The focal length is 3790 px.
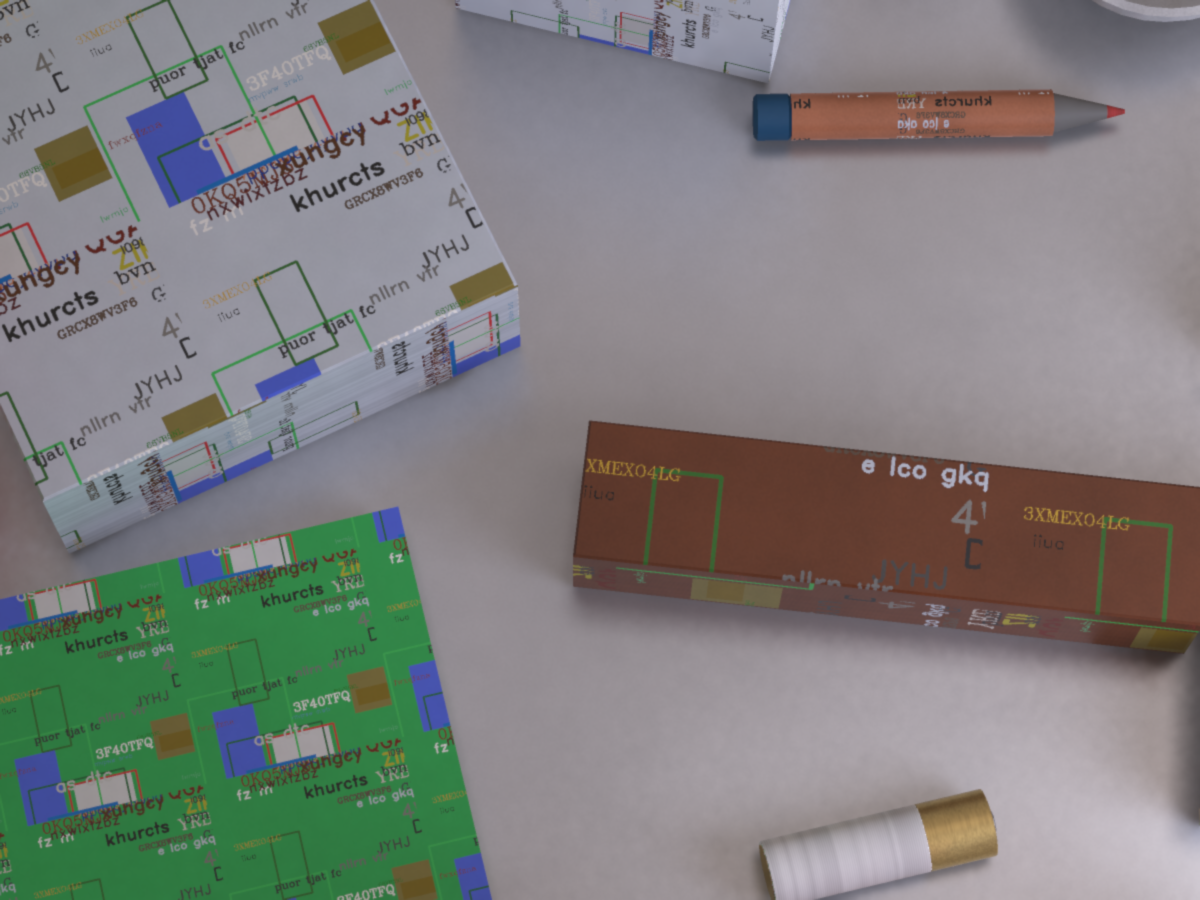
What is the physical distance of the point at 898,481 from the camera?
45.59 inches

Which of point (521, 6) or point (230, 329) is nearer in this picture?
point (230, 329)

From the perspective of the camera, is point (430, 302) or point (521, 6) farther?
point (521, 6)

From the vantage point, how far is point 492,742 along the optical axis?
1.17 metres

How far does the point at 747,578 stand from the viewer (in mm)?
1153

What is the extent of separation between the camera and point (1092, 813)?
1168mm

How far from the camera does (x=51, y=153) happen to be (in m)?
1.16

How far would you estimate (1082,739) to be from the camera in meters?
1.17

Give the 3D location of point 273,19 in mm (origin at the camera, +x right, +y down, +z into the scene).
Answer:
(-101, -133, 1174)

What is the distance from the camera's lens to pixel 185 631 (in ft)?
3.82

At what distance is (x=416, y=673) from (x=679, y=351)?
0.14m

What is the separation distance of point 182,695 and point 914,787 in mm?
227

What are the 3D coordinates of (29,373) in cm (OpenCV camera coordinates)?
(-17.2, -2.3, 114.1)

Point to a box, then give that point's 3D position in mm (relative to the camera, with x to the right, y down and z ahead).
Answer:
[889,537], at (88, 27, 1153)

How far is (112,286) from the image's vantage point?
1149mm

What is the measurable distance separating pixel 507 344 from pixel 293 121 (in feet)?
0.33

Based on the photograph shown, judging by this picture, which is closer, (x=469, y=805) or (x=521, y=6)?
(x=469, y=805)

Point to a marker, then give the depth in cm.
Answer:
(921,114), 121.7 cm
